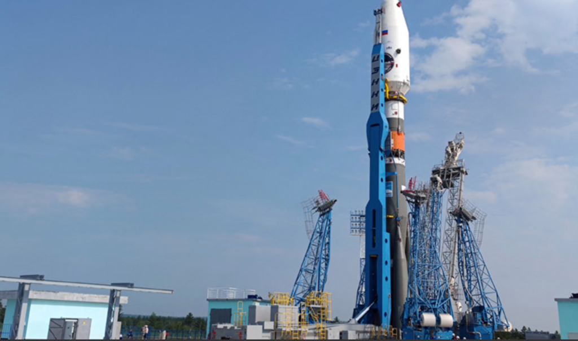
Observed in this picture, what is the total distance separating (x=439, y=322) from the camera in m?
42.1

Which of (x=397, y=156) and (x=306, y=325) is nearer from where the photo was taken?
(x=306, y=325)

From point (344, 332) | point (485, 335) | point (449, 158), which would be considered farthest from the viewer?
point (449, 158)

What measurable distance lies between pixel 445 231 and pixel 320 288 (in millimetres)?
18003

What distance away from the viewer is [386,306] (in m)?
43.2

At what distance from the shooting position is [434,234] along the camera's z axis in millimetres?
51094

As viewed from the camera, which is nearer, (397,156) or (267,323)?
(267,323)

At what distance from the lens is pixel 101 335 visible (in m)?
37.3

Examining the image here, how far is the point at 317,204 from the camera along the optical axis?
178 ft

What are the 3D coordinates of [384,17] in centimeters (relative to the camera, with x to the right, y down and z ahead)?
(952, -1528, 5238)

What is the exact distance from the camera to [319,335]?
36.4 meters

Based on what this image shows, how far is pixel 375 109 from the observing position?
4800cm

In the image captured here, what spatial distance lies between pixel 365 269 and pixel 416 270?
4.31m

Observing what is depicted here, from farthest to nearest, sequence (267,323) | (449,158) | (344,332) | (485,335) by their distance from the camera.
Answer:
(449,158) > (485,335) > (344,332) > (267,323)

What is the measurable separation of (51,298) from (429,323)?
27930 millimetres

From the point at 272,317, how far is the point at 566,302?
19.8m

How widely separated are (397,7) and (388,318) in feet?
99.8

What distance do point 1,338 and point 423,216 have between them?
110ft

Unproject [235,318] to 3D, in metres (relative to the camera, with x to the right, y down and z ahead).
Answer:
(-4.49, 12.44, 44.09)

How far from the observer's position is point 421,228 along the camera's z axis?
46562mm

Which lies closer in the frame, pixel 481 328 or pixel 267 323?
pixel 267 323

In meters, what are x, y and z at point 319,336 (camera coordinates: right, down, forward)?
(2.10, 11.53, 36.31)

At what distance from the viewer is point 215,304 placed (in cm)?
4691
